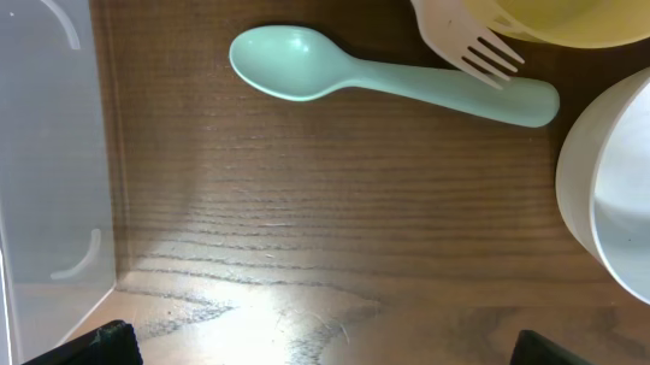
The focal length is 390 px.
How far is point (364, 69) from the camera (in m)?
0.182
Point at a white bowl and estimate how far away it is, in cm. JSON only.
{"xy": [631, 176], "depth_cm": 20.3}
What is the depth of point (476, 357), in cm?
22.9
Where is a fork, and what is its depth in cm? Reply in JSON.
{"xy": [455, 35], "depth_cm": 18.3}
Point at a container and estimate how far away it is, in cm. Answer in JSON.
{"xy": [27, 269], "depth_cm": 21.3}
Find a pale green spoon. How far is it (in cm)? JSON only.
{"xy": [289, 60], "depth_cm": 18.2}
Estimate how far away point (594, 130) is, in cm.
16.6
